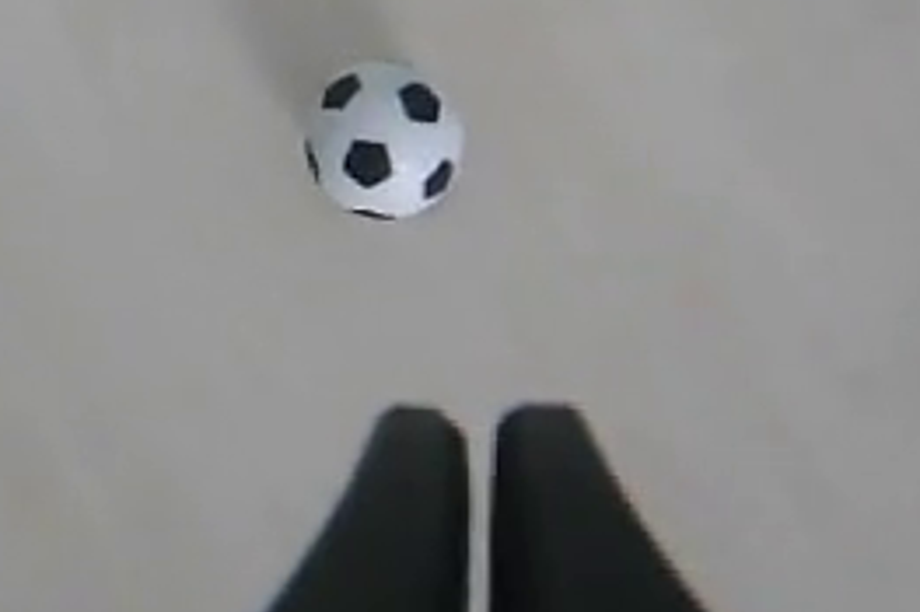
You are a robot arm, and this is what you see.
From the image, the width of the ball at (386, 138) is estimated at 3.5 centimetres.
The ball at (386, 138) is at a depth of 37.1 centimetres.
